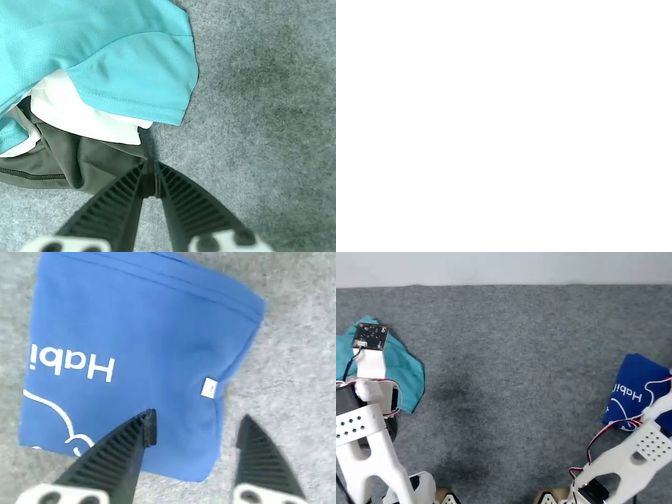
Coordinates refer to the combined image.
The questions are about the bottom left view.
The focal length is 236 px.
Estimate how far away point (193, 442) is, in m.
0.190
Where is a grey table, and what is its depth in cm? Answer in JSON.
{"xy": [293, 356], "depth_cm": 20.8}
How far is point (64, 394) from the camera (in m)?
0.174
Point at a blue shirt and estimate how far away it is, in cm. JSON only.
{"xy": [132, 347], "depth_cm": 17.0}
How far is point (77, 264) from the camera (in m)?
0.149
